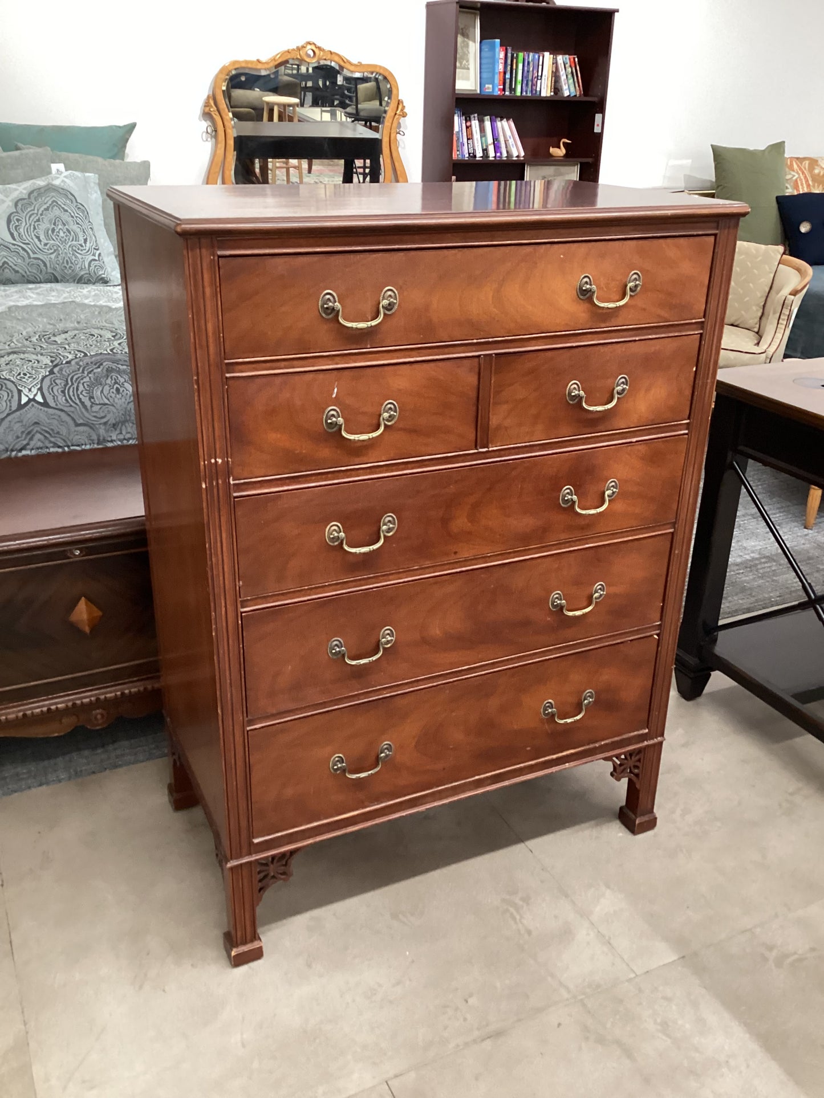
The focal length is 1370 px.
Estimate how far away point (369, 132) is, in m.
5.163
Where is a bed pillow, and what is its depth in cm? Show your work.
Location: (104, 178)
Edge pixels: (19, 145), (138, 186)
Span in the image = √((138 - 19)² + (186 - 145)²) = 126 px
True span ≈ 39.4 cm
Distance from the camera = focal length × true span / span in the image = 1370 × 39.4 / 126 = 428.4 cm
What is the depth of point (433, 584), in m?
2.451
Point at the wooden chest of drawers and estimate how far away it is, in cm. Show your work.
Location: (413, 491)
Edge pixels: (254, 958), (523, 189)
Span in the image = √((523 - 254)² + (958 - 189)²) = 815 px
True span ≈ 143.2 cm
Distance from the camera = focal length × true span / span in the image = 1370 × 143.2 / 815 = 240.7 cm
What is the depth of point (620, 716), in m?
2.718
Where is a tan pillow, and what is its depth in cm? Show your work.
Location: (751, 282)
Edge pixels: (739, 327), (762, 244)
Span in the image = √((762 - 739)² + (327 - 244)²) = 86 px
True span ≈ 30.5 cm
Distance from the camera = focal length × true span / span in the image = 1370 × 30.5 / 86 = 485.9 cm
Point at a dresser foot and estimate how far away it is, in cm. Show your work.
Location: (638, 786)
Edge pixels: (637, 833), (640, 748)
Span in the image = √((640 - 637)² + (833 - 748)²) = 85 px
True span ≈ 17.4 cm
Distance from the camera = focal length × true span / span in the image = 1370 × 17.4 / 85 = 280.4 cm
